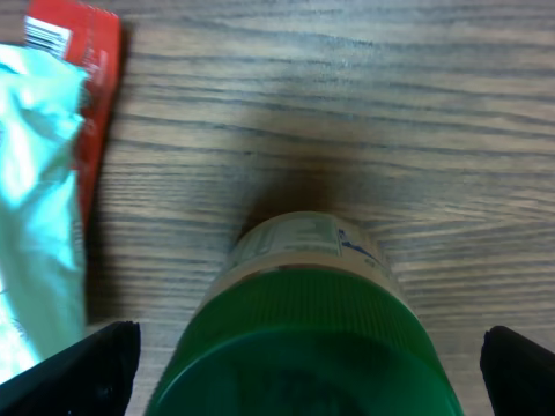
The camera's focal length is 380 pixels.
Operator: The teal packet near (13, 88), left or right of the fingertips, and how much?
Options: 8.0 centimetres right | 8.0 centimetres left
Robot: 8.0 centimetres left
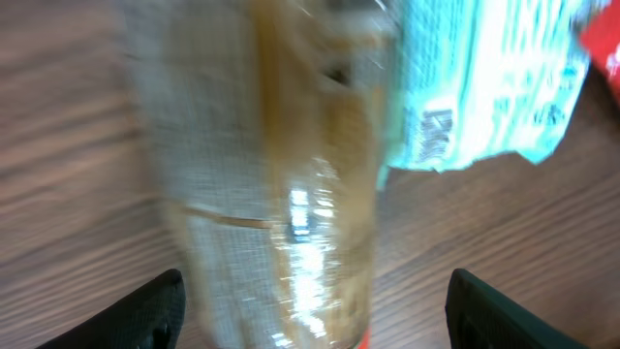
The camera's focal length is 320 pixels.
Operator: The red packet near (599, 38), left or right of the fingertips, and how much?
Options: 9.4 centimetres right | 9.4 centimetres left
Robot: 9.4 centimetres right
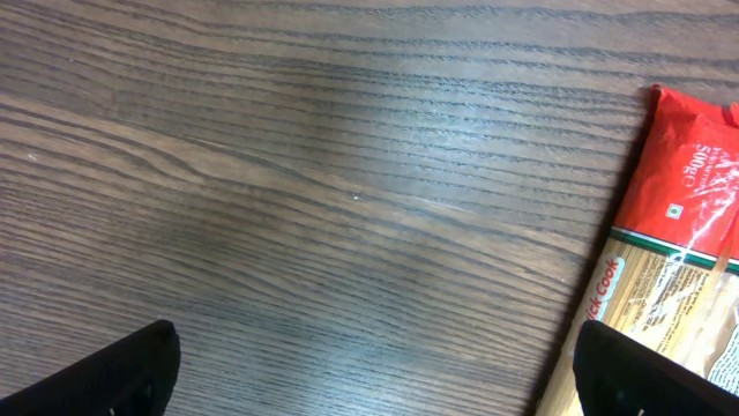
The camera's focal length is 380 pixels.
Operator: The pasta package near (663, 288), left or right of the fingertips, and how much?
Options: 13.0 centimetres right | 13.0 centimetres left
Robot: 13.0 centimetres right
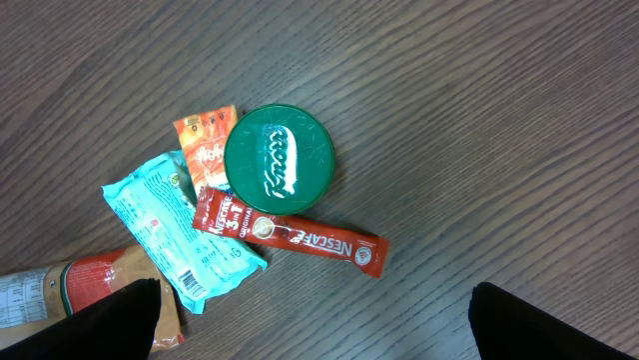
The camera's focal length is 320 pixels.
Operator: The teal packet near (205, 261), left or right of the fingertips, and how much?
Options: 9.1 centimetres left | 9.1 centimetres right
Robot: 9.1 centimetres left
